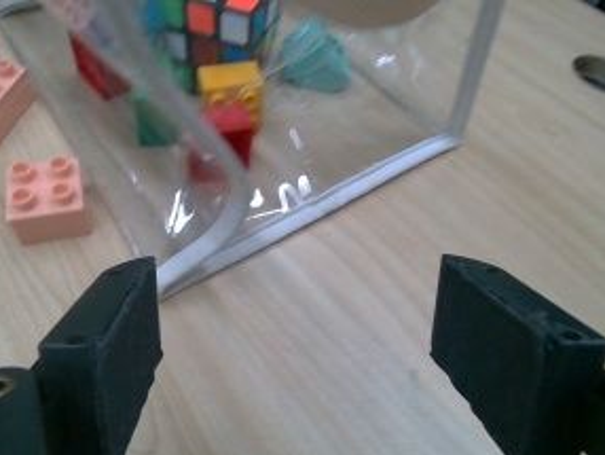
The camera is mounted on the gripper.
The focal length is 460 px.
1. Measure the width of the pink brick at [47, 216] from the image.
30mm.
